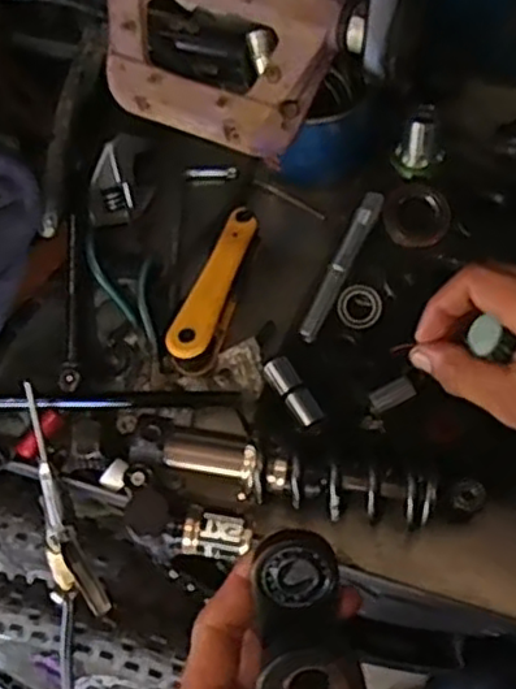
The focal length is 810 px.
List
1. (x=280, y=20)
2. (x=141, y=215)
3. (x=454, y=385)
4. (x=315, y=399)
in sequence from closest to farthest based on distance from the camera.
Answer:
(x=280, y=20) → (x=454, y=385) → (x=315, y=399) → (x=141, y=215)

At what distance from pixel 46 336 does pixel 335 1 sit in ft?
1.154

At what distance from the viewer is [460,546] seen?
532 millimetres

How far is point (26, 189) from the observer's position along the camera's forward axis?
54.1cm

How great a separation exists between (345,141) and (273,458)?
26.2 centimetres

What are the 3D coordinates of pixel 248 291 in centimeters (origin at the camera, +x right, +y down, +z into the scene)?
(-0.7, -3.9, 62.0)

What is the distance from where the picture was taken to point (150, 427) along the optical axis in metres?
0.511

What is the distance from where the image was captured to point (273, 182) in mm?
652

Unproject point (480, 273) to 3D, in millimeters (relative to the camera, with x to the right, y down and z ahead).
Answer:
(112, -35, 406)

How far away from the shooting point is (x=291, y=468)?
51.2 centimetres

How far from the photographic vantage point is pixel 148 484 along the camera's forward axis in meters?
0.504

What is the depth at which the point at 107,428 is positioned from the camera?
550 millimetres

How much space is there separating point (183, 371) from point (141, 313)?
51mm

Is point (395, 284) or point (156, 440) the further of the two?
point (395, 284)

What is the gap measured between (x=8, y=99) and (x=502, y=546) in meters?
0.482

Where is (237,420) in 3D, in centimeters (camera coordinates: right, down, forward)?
(-1.5, 5.5, 58.0)

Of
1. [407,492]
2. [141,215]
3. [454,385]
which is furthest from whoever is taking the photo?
[141,215]

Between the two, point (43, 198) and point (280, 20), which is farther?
point (43, 198)

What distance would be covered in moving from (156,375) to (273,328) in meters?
0.093

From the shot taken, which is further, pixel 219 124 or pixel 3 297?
pixel 3 297

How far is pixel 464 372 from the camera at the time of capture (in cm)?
42.0

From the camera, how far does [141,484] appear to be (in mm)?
504

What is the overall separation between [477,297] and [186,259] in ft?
0.917
